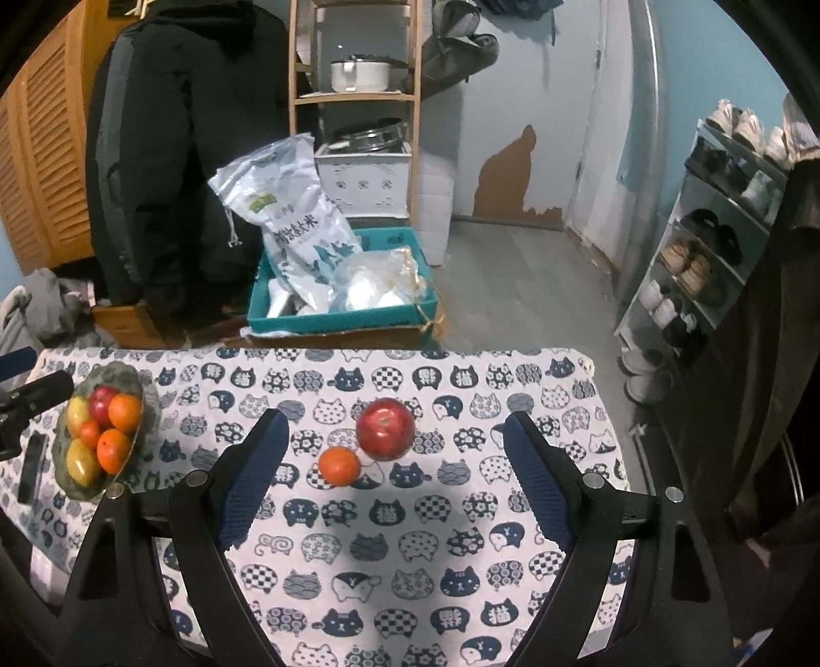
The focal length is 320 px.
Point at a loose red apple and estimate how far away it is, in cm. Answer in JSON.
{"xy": [386, 429], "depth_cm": 32.6}
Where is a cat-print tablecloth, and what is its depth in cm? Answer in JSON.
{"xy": [410, 554], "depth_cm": 27.2}
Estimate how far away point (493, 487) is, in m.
0.327
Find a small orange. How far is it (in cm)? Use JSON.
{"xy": [340, 466], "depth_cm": 31.1}
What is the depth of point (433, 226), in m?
1.144
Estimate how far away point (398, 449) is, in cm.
32.7
